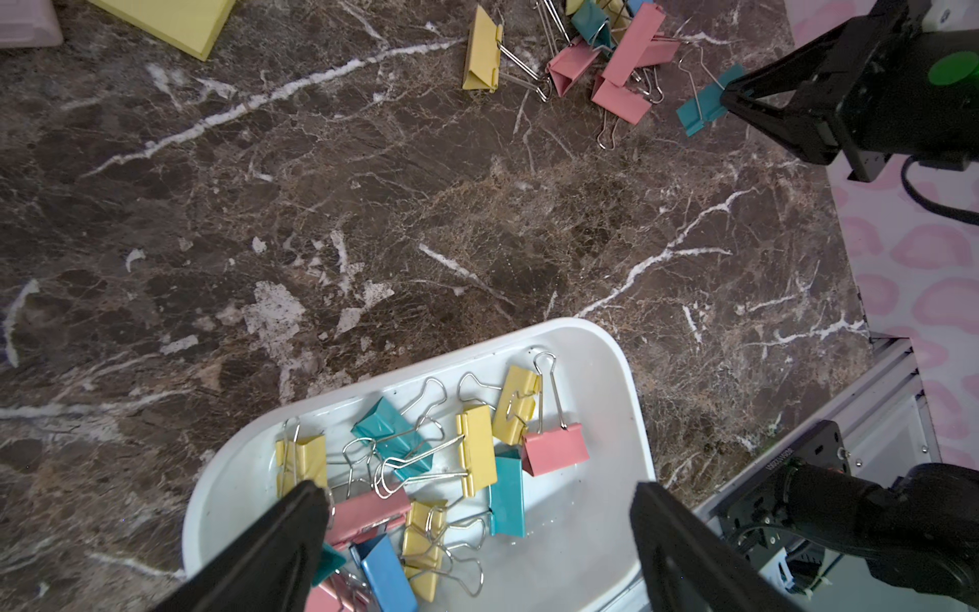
**Which sideways direction, right or left, would not bring the gripper nearer to the pink clip located at x=569, y=65 as the camera sees it?**
left

**Would a small move of the gripper to the camera's right take it farther from the pink clip located at x=569, y=65?**
no

